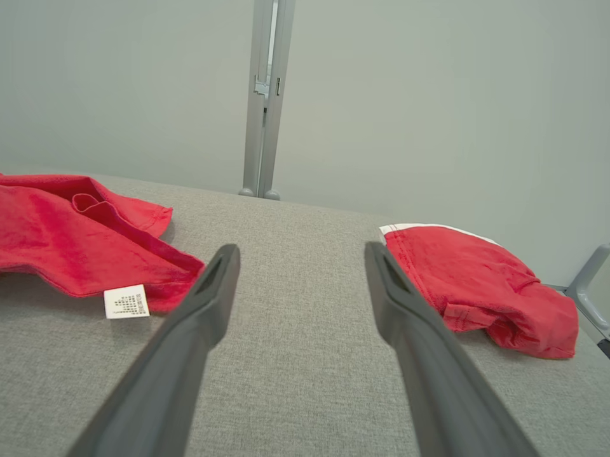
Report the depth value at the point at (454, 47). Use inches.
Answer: 25.3
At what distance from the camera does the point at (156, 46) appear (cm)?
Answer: 62.0
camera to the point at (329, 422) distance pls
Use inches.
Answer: 7.8
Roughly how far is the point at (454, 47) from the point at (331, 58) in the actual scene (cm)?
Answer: 25.1
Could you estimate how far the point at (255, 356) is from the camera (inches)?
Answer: 8.9
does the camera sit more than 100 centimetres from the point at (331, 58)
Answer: Nope
